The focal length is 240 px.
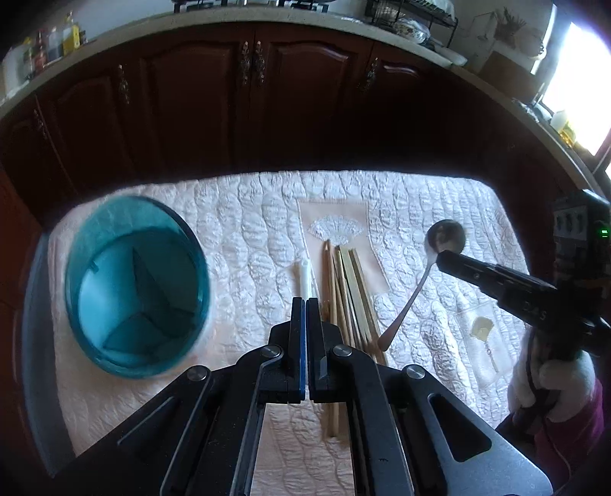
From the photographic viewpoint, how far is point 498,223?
0.382 m

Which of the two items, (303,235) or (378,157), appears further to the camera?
(378,157)

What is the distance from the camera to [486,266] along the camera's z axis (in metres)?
0.140

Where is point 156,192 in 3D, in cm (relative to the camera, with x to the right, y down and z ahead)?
(-18.4, -7.4, 25.1)

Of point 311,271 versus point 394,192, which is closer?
point 311,271

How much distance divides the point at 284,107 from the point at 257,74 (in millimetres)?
165

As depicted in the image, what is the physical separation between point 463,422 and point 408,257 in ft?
1.016

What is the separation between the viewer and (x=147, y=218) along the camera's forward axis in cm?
15.0

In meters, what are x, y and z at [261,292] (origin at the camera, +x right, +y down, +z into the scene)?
(-0.047, 0.049, 0.265)

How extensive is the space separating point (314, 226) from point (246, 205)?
9.1 cm

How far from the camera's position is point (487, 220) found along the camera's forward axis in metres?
0.384

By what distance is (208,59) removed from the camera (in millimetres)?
486

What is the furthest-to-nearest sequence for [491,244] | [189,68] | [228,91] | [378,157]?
[378,157] → [228,91] → [189,68] → [491,244]

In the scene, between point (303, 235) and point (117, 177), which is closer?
point (303, 235)

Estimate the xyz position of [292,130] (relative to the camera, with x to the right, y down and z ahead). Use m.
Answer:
(-0.037, -0.454, 0.810)

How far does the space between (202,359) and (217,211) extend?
171mm

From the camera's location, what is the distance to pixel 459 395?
0.709ft

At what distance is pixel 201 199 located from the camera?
0.264 metres

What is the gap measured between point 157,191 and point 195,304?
18.8cm

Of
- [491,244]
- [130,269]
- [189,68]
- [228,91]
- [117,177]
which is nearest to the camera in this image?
[130,269]

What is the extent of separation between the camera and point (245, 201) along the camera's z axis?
0.915 feet

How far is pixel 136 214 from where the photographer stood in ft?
0.478

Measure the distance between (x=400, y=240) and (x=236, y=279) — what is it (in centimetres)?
24.0
